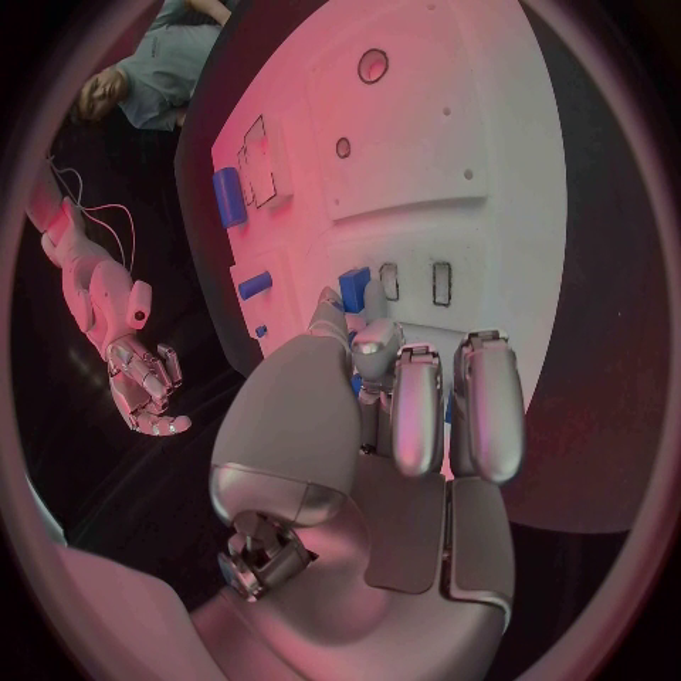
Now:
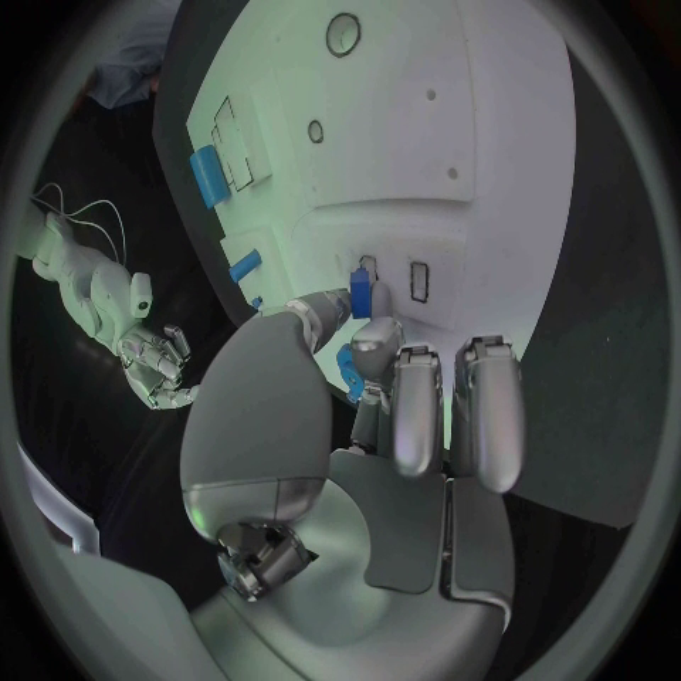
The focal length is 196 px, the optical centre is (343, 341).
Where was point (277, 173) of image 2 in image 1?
[298, 193]
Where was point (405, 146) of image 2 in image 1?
[425, 155]
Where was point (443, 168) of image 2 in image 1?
[460, 170]
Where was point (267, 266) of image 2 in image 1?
[277, 289]
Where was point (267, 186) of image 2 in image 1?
[287, 206]
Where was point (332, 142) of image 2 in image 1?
[359, 156]
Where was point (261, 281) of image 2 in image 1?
[269, 307]
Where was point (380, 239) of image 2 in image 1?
[402, 245]
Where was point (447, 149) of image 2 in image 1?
[462, 154]
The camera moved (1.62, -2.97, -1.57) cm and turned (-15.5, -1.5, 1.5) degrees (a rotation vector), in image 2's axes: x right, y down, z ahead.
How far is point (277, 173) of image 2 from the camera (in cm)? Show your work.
Same point in image 1: (298, 193)
Lens distortion: too large to triangulate
Estimated depth ~ 13.6 cm
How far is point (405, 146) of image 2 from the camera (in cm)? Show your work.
Same point in image 1: (425, 155)
Lens distortion: too large to triangulate
Estimated depth ~ 7.5 cm
